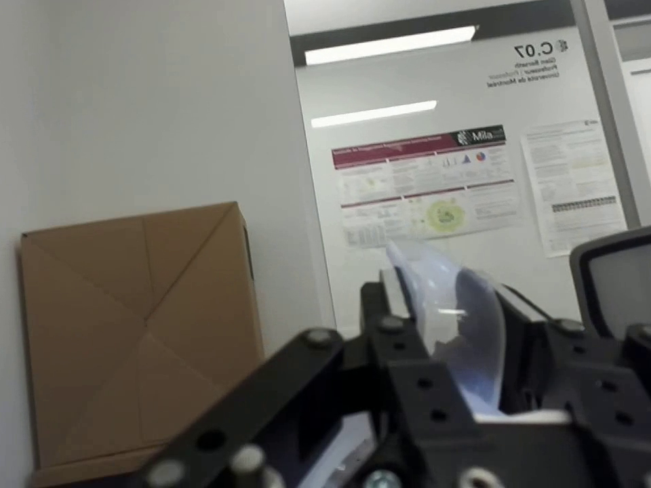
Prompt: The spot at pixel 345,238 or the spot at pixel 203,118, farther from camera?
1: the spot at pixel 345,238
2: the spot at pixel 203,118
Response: 1: the spot at pixel 345,238

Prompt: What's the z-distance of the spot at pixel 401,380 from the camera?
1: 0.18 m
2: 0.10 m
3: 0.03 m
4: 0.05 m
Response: 2: 0.10 m

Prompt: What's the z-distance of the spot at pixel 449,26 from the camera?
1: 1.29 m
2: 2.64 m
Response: 2: 2.64 m

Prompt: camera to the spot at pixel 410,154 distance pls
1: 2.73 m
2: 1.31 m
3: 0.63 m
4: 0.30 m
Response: 1: 2.73 m

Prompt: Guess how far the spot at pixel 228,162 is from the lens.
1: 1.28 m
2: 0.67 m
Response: 1: 1.28 m

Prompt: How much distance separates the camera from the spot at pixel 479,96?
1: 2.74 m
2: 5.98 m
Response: 1: 2.74 m

